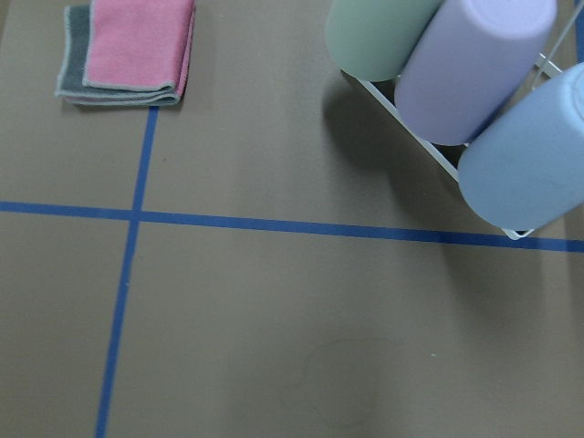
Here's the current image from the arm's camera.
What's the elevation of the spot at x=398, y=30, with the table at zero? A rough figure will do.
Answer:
109 mm
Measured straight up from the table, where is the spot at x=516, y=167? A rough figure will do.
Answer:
122 mm
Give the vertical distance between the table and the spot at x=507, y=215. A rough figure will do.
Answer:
81 mm
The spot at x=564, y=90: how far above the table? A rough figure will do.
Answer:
162 mm
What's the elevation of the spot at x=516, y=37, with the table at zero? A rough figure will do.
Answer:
156 mm
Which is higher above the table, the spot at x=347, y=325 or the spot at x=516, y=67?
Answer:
The spot at x=516, y=67
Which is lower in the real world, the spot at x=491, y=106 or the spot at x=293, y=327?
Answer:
The spot at x=293, y=327
